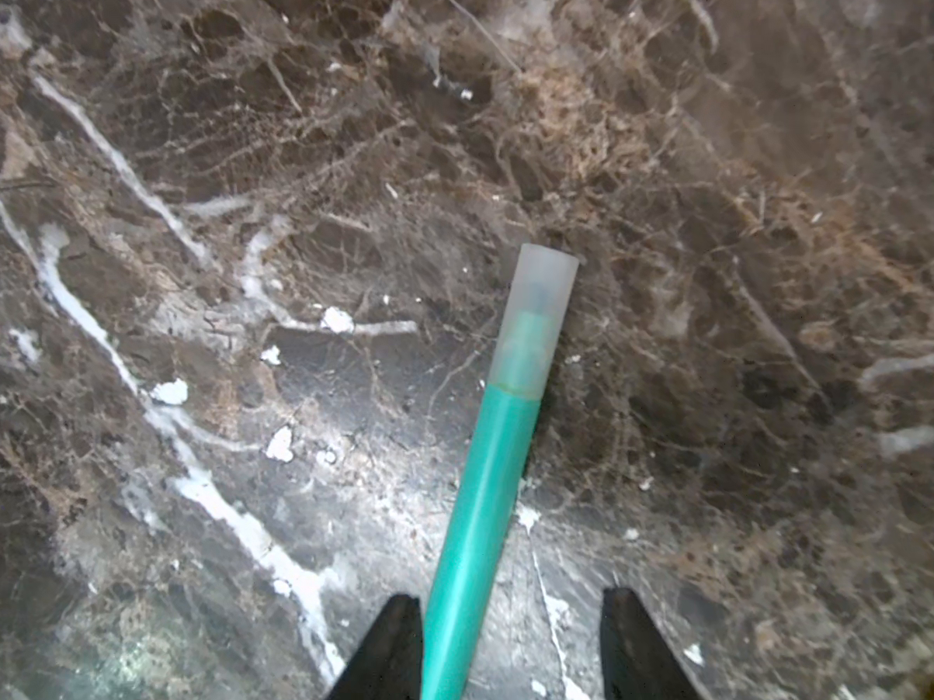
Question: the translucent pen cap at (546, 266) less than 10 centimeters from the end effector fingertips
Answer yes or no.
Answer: Yes.

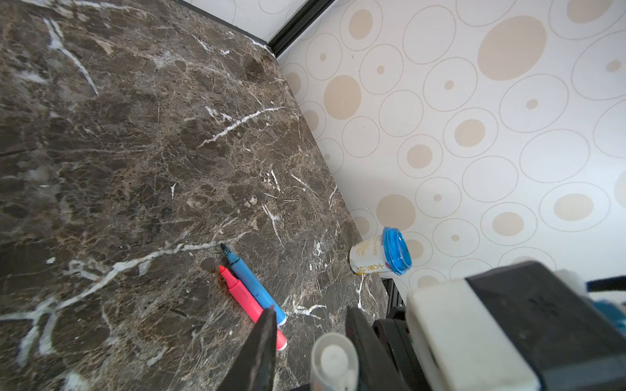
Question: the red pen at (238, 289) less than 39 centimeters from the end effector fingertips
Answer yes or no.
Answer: Yes.

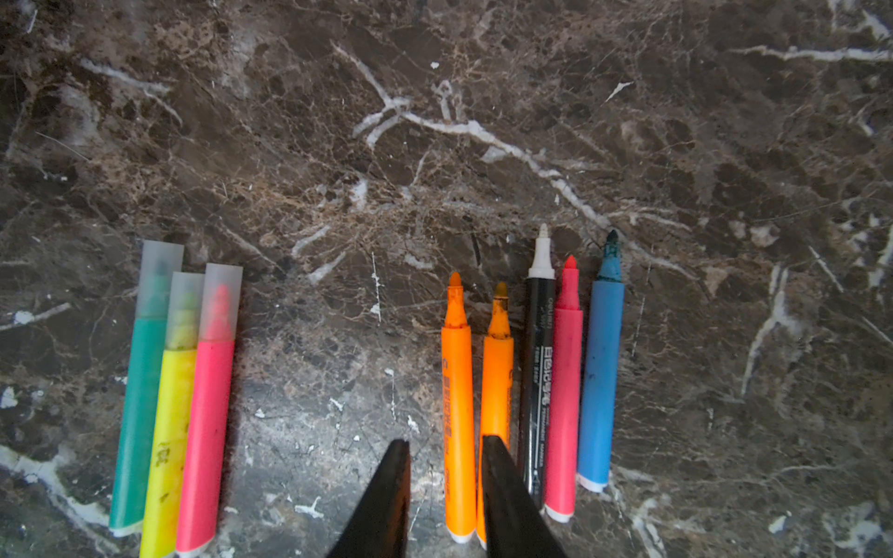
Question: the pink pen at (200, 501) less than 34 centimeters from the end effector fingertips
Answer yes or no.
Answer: Yes.

